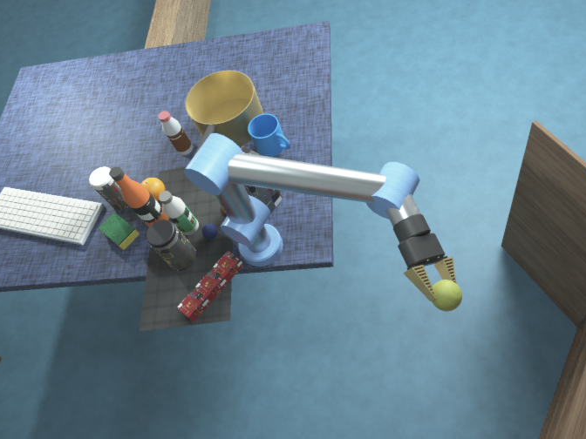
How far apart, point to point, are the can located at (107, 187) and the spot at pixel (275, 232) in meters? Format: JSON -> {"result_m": 0.47}
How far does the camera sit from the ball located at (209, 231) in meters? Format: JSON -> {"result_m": 1.34}
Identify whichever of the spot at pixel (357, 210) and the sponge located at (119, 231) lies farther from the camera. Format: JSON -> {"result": "spot at pixel (357, 210)"}
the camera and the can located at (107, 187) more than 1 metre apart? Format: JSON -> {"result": true}
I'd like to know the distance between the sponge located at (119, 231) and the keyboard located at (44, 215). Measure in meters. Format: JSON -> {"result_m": 0.27}
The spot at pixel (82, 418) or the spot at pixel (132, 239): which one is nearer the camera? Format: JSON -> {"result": "spot at pixel (132, 239)"}
